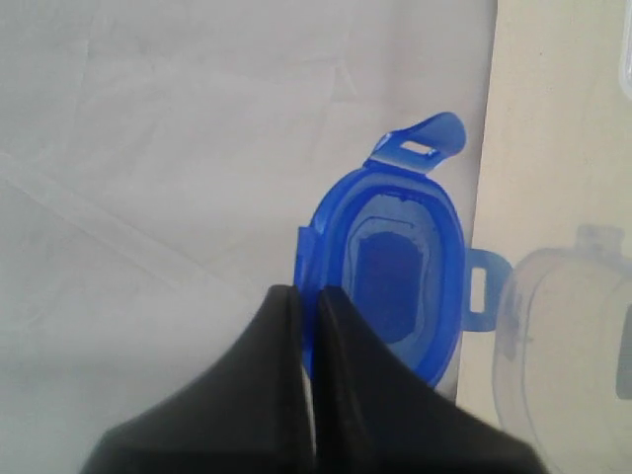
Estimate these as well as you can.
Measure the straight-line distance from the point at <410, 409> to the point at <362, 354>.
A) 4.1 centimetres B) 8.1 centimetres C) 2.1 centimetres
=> C
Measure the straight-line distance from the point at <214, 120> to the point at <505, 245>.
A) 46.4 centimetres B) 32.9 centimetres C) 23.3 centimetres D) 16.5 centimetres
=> B
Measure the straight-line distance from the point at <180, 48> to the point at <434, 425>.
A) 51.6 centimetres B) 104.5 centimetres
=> A
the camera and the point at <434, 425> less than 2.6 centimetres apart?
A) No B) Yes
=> A
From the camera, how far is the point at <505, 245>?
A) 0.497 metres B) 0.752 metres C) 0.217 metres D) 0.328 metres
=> A
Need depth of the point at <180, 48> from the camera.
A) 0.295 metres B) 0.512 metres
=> B
